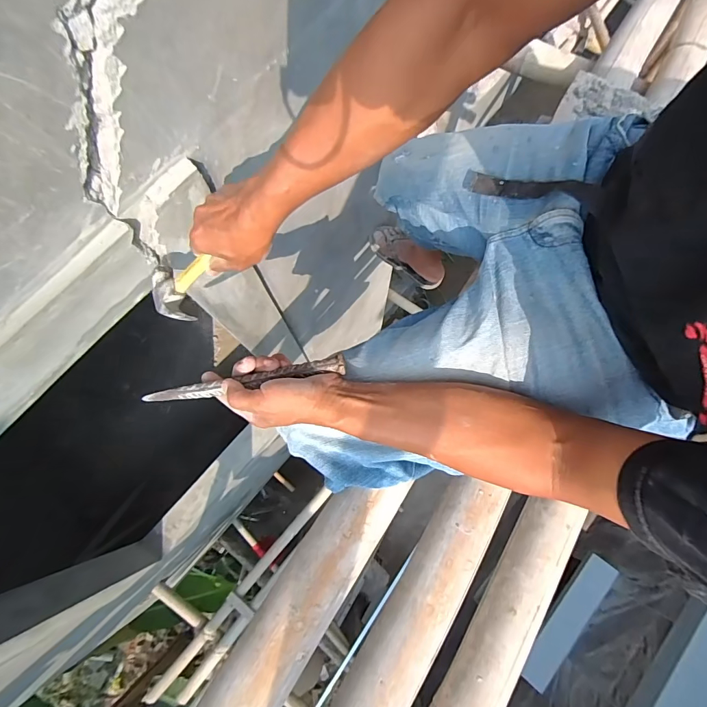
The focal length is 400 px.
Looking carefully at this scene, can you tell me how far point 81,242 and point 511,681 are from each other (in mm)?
660

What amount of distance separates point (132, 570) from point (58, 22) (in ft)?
5.869

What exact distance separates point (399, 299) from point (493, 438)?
7.068 feet

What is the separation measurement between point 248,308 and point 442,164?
47.2cm

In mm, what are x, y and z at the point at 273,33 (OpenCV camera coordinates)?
(-91, -363, 459)

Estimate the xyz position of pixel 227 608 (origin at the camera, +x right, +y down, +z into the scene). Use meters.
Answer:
(-0.655, 1.318, 2.093)

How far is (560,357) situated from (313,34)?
0.485m

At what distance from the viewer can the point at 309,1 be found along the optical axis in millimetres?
467

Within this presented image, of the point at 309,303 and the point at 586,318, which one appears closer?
the point at 586,318

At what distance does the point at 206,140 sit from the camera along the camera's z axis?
19.42 inches

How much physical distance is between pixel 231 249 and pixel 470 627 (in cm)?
47.7

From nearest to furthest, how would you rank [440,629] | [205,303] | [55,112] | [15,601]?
[55,112] < [440,629] < [205,303] < [15,601]

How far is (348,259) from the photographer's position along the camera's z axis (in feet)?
3.851

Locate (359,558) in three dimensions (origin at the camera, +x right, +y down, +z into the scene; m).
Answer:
(0.006, 0.228, 0.448)

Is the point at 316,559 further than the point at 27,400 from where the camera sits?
No

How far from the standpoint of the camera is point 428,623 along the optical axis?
0.425 m

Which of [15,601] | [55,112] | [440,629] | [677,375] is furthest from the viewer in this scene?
[15,601]

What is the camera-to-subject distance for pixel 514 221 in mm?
482

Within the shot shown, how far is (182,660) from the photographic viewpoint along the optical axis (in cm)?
213.6

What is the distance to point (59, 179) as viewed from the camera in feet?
1.266

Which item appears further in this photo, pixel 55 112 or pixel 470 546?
pixel 470 546

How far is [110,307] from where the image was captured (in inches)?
20.46

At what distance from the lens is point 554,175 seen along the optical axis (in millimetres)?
456
